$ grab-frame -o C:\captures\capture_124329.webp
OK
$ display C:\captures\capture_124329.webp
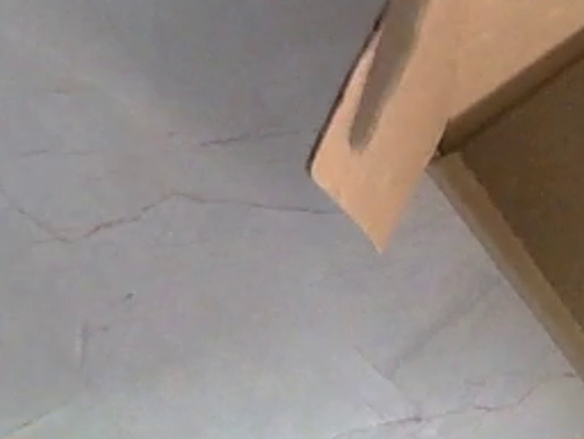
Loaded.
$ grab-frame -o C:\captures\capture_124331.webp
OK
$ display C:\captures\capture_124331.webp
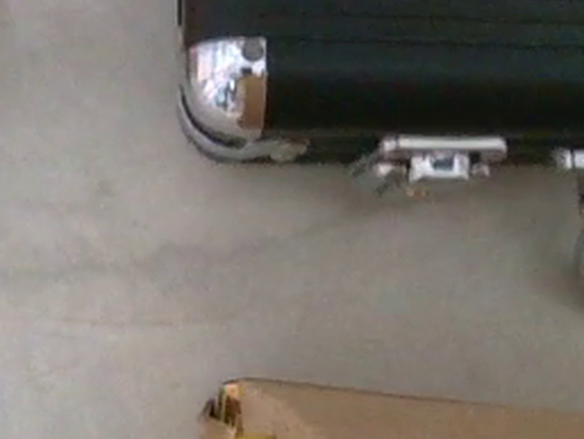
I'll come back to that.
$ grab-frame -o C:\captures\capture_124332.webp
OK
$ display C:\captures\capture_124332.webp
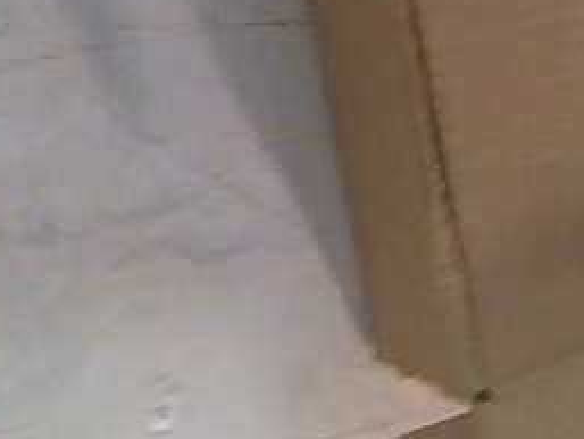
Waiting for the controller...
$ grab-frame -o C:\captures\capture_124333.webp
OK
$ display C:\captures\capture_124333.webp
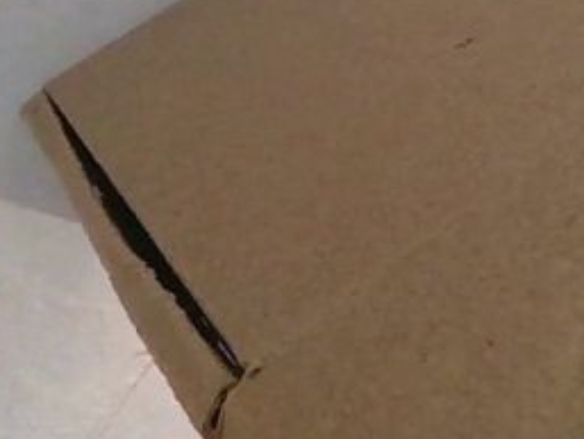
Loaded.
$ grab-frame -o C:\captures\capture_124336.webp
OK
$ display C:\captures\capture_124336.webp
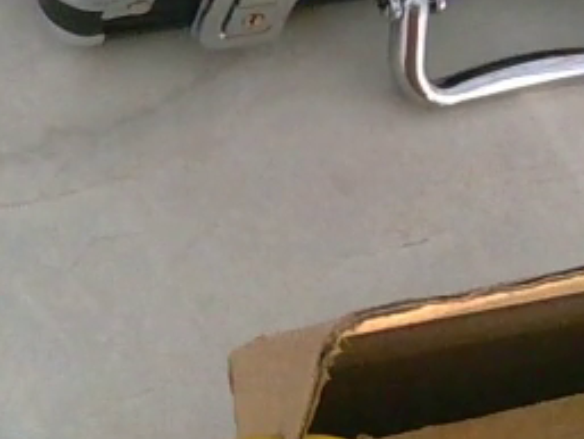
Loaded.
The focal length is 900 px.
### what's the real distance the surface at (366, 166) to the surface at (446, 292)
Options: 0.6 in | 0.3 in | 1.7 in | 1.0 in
1.7 in

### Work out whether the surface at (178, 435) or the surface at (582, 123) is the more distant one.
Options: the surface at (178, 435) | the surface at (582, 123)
the surface at (582, 123)

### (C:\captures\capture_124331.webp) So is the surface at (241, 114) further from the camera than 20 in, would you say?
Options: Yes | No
No

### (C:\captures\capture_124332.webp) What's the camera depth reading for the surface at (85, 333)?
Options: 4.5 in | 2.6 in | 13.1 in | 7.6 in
7.6 in

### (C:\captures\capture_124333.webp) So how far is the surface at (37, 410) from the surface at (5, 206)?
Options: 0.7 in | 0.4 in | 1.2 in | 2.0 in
2.0 in

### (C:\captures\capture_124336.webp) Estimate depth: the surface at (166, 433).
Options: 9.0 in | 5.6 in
9.0 in

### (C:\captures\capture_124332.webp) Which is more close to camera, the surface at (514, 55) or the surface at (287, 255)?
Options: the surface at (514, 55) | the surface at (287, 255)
the surface at (514, 55)

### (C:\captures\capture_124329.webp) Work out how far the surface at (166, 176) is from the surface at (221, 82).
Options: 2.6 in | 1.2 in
1.2 in

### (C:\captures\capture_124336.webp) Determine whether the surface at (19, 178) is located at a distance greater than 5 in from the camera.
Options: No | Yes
Yes

